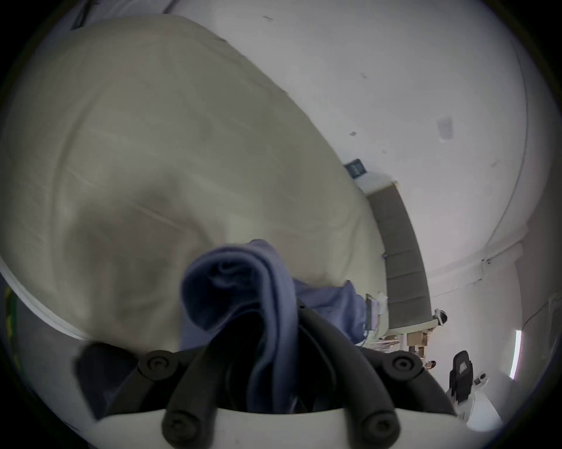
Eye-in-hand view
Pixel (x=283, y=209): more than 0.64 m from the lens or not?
nope
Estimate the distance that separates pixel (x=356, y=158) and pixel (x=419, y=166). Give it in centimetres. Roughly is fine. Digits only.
66
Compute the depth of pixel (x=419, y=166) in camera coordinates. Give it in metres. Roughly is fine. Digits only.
1.11
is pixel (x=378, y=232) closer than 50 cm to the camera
nope
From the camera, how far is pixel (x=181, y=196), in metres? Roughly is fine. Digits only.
0.20
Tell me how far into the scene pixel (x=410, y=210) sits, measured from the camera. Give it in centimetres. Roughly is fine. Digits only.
150
